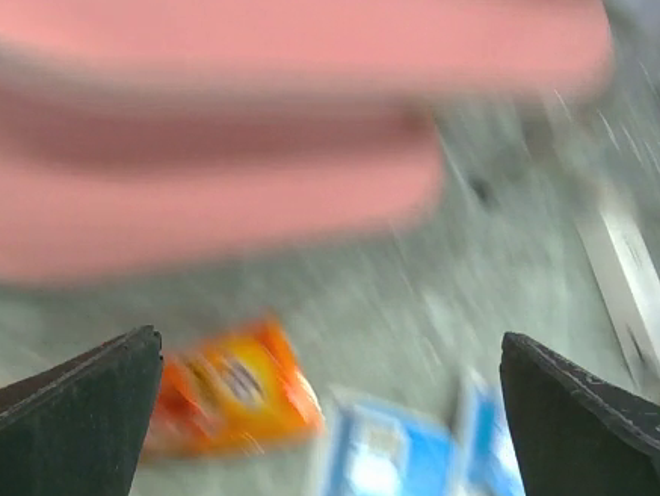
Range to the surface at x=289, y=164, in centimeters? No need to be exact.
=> I'd estimate 41 cm.
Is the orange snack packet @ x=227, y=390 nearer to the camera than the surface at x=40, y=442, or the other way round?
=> The surface at x=40, y=442 is closer.
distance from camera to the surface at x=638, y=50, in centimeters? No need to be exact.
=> I'd estimate 82 cm.
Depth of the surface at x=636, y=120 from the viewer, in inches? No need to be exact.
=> Its depth is about 30 in.
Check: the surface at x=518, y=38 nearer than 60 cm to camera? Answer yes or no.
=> yes
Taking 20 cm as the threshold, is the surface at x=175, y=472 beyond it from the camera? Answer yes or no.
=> yes
